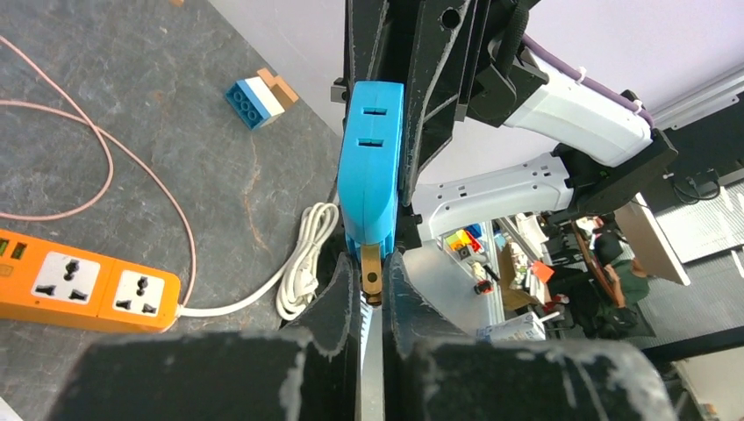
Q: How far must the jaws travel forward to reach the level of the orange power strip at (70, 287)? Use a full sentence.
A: The gripper's remaining advance to be level with the orange power strip at (70, 287) is 5 cm.
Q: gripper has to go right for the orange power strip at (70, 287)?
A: no
